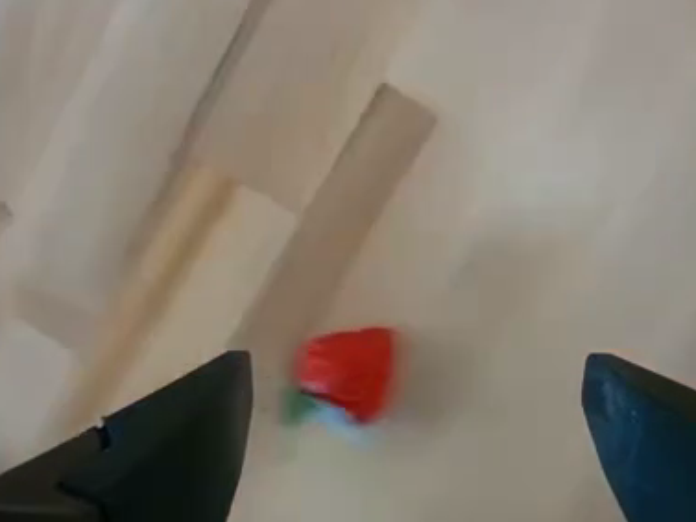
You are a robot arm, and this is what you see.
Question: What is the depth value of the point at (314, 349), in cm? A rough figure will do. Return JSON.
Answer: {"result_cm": 20}

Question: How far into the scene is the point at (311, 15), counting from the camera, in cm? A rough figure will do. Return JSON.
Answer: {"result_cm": 19}

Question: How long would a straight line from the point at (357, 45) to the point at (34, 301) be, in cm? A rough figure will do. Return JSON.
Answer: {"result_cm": 14}

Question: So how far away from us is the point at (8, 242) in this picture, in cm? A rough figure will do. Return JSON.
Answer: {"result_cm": 21}

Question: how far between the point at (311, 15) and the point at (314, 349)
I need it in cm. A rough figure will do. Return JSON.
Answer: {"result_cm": 11}

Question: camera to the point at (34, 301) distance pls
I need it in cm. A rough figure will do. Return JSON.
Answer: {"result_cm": 21}

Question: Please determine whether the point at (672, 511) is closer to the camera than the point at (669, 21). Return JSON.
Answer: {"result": true}

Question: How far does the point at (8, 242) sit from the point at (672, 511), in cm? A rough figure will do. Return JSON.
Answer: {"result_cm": 21}

